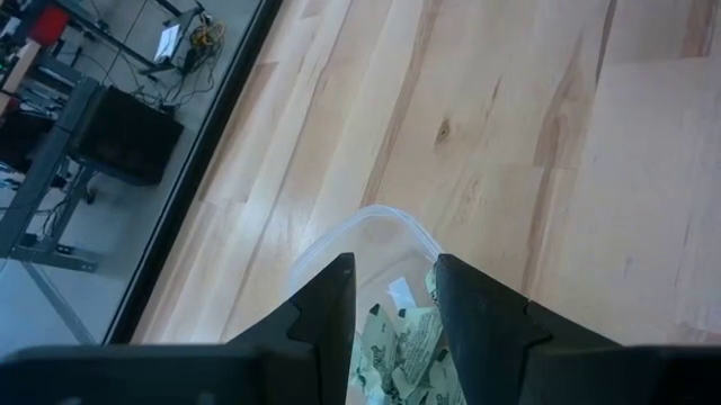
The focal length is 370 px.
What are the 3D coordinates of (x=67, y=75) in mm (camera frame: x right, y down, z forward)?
(-1943, -852, 2362)

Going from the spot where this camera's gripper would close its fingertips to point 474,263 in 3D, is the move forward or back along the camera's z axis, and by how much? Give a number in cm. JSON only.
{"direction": "forward", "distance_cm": 9.0}

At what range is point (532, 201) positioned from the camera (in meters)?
0.194

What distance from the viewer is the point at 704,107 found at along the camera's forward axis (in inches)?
6.53

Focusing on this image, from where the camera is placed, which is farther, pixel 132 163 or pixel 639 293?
pixel 132 163

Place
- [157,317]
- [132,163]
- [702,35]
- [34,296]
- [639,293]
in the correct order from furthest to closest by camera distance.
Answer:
[34,296], [132,163], [157,317], [702,35], [639,293]

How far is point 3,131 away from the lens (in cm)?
244.1

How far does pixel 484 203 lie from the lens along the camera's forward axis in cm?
20.8

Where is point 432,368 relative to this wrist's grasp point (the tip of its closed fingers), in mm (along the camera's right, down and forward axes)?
(23, 60, 66)

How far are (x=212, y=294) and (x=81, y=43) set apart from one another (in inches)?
175.90

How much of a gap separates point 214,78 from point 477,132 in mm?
2535

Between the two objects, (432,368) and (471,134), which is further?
(471,134)

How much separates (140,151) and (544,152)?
2.443 meters

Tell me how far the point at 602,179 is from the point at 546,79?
0.072m

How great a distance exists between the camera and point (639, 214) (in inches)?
6.49

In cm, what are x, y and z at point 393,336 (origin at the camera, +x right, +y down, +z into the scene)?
(1.5, 6.4, 17.8)

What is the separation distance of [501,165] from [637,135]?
0.212 feet

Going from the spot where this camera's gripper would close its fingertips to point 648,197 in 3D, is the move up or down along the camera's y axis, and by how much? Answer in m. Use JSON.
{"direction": "up", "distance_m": 0.023}

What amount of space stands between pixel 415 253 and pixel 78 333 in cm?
273.5

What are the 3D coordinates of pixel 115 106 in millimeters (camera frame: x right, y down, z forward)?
(-1417, -569, 2061)

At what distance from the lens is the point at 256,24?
0.428 meters

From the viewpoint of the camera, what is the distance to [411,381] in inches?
6.53

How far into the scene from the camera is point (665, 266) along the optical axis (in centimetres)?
15.3

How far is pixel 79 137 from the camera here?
1954 millimetres

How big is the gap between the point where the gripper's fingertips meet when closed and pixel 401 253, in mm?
118

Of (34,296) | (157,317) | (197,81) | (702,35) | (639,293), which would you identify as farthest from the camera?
(34,296)

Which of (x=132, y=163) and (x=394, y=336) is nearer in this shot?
(x=394, y=336)
